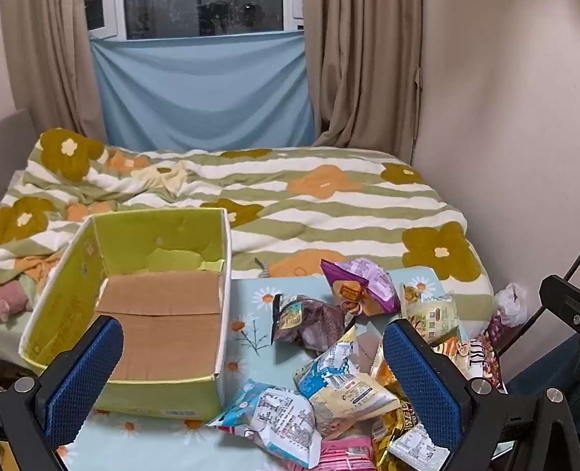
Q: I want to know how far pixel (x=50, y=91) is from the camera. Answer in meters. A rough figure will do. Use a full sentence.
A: The distance between the lens and pixel (x=50, y=91) is 1.11 m.
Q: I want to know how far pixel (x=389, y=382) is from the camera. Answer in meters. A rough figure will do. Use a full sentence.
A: The distance between the lens and pixel (x=389, y=382) is 0.34 m.
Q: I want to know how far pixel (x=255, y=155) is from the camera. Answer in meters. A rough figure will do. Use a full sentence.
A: The distance between the lens and pixel (x=255, y=155) is 1.37 m.
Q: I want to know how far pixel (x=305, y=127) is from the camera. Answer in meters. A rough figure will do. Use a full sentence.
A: The distance between the lens and pixel (x=305, y=127) is 1.70 m.
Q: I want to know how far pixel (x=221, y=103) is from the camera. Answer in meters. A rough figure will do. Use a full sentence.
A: The distance between the lens and pixel (x=221, y=103) is 1.55 m.
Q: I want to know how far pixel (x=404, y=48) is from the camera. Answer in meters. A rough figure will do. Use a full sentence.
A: The distance between the lens and pixel (x=404, y=48) is 1.30 m.
